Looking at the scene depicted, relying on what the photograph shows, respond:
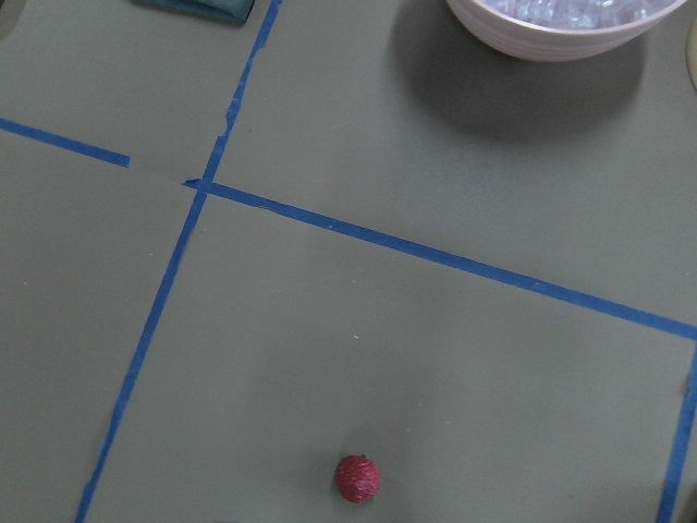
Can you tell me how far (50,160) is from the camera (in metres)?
0.44

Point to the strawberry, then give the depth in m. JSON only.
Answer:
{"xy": [358, 477], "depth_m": 0.344}

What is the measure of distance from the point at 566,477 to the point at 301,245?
25.9cm

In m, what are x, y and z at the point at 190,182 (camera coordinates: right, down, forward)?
(-0.134, -0.065, 0.423)

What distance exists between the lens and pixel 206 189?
16.56 inches

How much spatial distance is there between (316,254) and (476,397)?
163mm

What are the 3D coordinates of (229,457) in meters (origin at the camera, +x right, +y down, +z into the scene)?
(-0.091, 0.149, 0.381)

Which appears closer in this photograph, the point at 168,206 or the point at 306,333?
the point at 306,333

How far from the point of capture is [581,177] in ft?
1.29

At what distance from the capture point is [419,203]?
1.315ft

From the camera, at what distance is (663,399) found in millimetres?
359

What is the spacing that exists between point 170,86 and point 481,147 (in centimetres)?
27.2

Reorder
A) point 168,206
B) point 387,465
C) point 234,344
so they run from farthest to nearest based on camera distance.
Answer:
point 168,206, point 234,344, point 387,465

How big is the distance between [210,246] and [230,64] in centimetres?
16.2

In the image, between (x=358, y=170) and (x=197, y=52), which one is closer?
(x=358, y=170)

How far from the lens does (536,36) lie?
33.3 centimetres

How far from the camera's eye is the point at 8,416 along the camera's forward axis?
0.40 m

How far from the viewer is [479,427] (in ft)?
1.21
